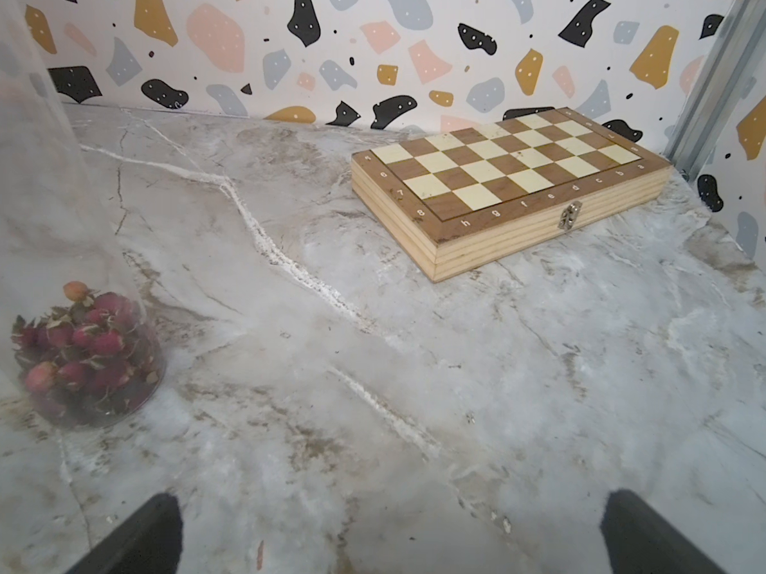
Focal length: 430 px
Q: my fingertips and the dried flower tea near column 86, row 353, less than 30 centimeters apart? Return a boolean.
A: True
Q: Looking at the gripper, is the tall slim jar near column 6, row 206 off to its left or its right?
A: Left.
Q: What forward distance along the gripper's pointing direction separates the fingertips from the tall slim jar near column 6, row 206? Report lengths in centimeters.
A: Approx. 5.9 centimeters.
